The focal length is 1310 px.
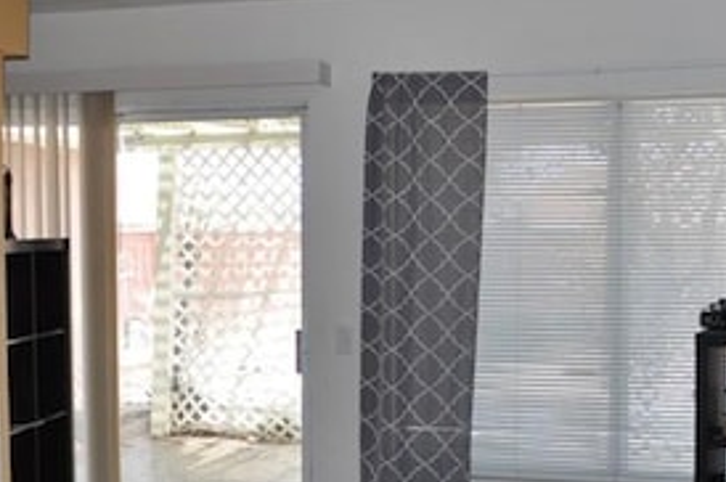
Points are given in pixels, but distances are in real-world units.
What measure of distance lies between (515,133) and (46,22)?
2178 millimetres

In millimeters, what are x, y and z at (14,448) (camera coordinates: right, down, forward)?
(-1472, 881, 5529)

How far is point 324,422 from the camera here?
220 inches

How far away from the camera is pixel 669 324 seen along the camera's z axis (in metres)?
5.20

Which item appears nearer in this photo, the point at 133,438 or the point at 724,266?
the point at 724,266

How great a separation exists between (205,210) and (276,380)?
82 cm

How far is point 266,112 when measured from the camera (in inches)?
224

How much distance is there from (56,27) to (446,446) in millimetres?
2540

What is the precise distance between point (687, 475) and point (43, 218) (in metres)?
3.01

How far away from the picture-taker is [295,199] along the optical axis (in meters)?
5.73

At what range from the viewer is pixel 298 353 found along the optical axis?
18.6 ft

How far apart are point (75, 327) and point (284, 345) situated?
969 mm

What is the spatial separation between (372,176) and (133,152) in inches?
47.2

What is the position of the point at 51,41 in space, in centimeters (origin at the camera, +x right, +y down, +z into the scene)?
(-139, -89, 593)

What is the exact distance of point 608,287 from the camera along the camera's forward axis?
5.26m

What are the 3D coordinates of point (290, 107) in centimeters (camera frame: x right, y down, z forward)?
(-31, -57, 564)

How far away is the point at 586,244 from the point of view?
5.29m

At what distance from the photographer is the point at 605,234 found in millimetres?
5254

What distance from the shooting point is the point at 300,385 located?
570cm
